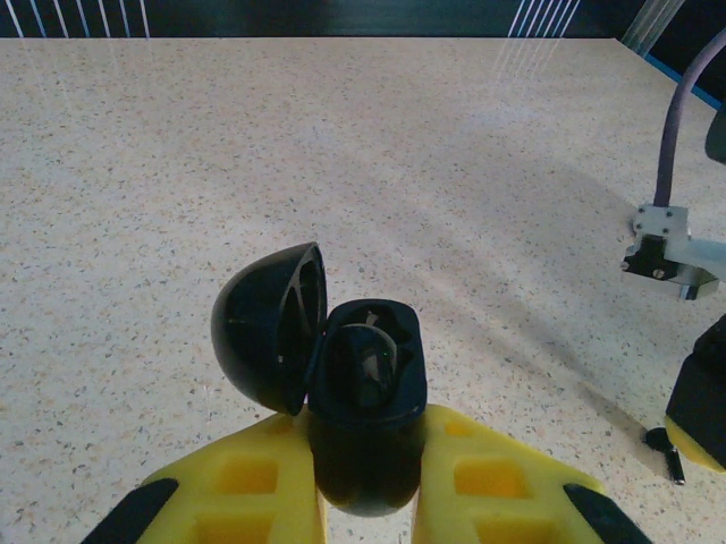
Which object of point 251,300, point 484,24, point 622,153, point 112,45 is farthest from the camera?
point 484,24

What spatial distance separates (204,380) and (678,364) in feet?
1.092

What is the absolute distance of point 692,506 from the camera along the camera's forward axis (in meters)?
0.258

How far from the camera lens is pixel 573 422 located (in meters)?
0.277

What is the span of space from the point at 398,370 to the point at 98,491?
204 mm

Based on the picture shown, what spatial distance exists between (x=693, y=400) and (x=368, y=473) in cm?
23.7

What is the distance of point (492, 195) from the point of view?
408 millimetres

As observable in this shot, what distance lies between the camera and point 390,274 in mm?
324

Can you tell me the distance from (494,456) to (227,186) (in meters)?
0.321

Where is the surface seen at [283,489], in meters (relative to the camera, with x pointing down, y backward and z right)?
(0.030, -0.061, -0.011)

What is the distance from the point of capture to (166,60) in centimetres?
44.0

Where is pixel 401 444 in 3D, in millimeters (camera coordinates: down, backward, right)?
(27, -68, 6)

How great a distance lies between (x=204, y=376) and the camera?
0.821 ft

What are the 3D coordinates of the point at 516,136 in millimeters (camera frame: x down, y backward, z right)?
(-148, -482, 168)

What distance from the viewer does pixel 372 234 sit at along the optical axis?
1.136 ft

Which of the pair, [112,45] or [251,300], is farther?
[112,45]

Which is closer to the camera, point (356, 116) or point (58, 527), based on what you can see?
point (58, 527)

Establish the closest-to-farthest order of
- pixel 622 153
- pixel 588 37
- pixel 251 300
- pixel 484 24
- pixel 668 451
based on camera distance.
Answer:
pixel 251 300 < pixel 668 451 < pixel 622 153 < pixel 484 24 < pixel 588 37

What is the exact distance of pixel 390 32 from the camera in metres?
0.576

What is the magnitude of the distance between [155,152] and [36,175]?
8.3 cm

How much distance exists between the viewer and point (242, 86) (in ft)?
1.435

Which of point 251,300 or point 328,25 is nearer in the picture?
point 251,300

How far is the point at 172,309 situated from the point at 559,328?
268 mm
